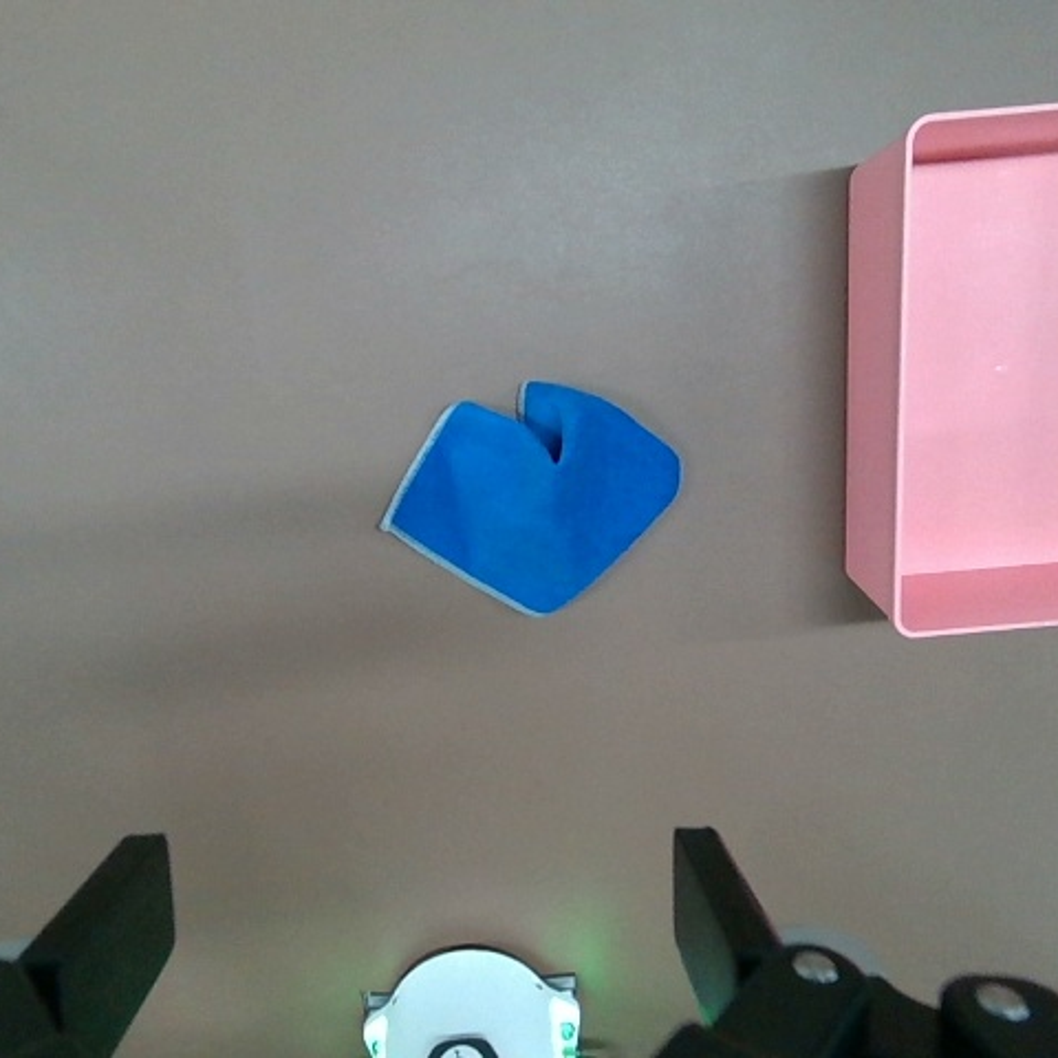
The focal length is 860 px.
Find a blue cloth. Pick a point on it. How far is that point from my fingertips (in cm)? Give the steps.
Where the fingertips would meet: pixel (427, 842), depth ≈ 16.4 cm
Blue cloth: pixel (530, 505), depth ≈ 63.0 cm
Forward = object depth - fingertip depth = 63.0 - 16.4 = 46.6 cm
Right of the fingertips ≈ 4.5 cm
Down from the fingertips ≈ -7.9 cm
Distance = √(forward² + right² + down²) = √(46.6² + 4.5² + (-7.9)²) = 47.5 cm
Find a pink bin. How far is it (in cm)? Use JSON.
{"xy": [1015, 413], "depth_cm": 62.2}
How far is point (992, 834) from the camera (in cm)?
70.5
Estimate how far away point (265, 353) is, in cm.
61.6
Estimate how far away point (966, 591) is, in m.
0.612
